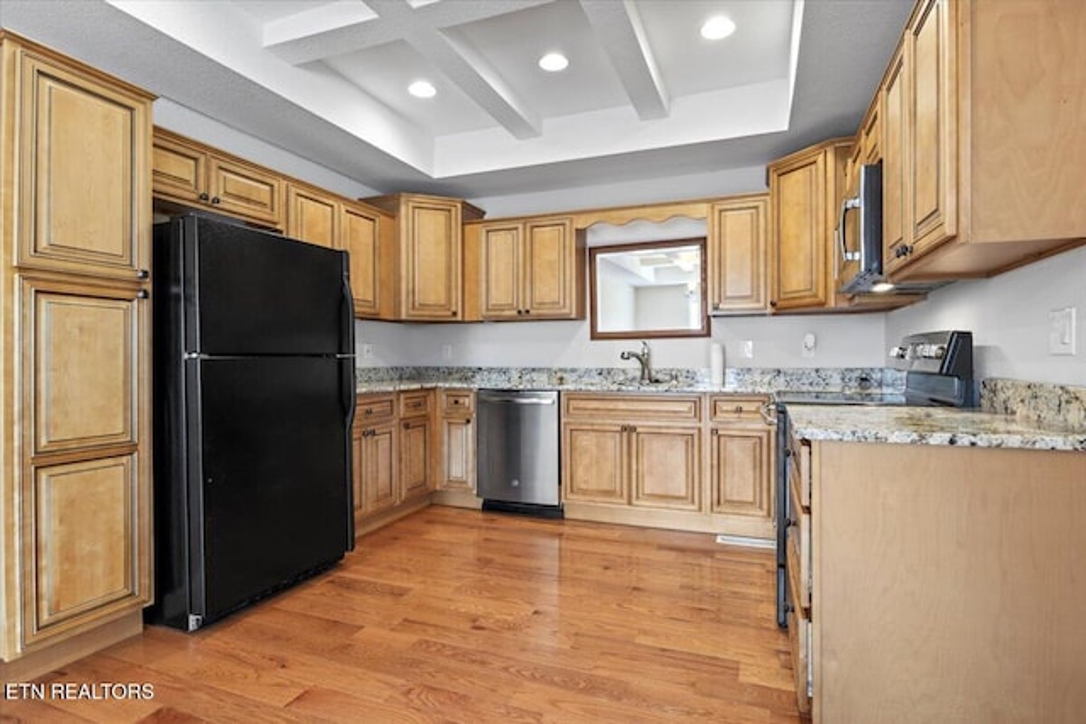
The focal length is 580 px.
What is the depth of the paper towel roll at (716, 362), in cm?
384.4
